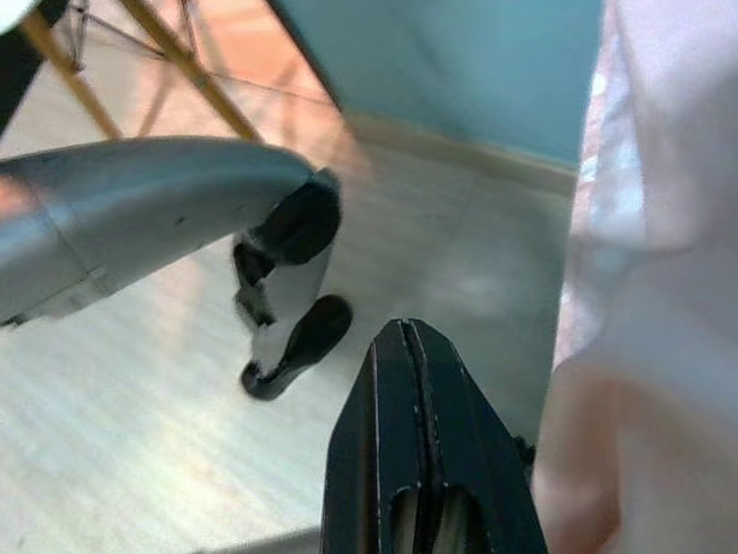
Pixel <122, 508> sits 71.1cm from the camera.
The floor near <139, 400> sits 75.3cm from the camera.
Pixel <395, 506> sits 6.6cm from the camera.
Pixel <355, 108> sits 73.9cm from the camera.
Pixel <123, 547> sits 69.3cm from the camera.
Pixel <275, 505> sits 64.7cm from the camera.
